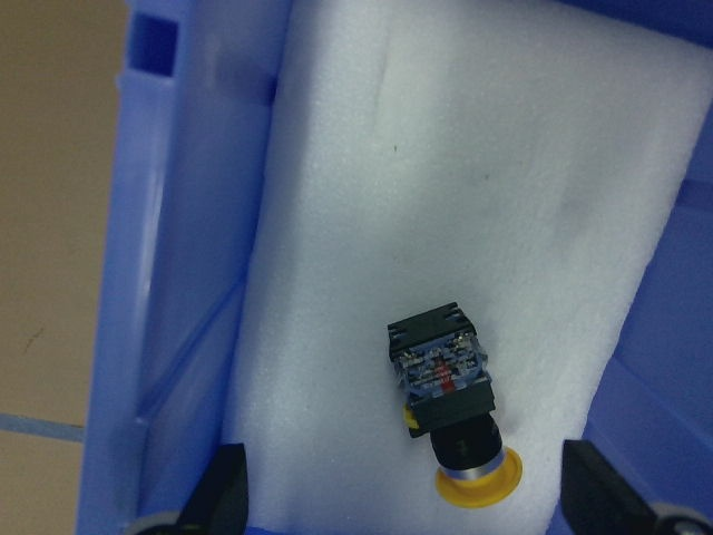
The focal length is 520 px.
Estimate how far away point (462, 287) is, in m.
0.23
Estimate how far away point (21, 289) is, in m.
0.25
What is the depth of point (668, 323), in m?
0.21
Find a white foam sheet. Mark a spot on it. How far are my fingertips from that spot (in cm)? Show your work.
Where the fingertips would meet: pixel (399, 454), depth ≈ 16.0 cm
White foam sheet: pixel (484, 155), depth ≈ 21.2 cm
Ahead = object depth - fingertip depth = 21.2 - 16.0 = 5.2 cm
Right of the fingertips ≈ 3.9 cm
Down from the fingertips ≈ -10.4 cm
Straight-line distance = √(ahead² + right² + down²) = √(5.2² + 3.9² + (-10.4)²) = 12.3 cm
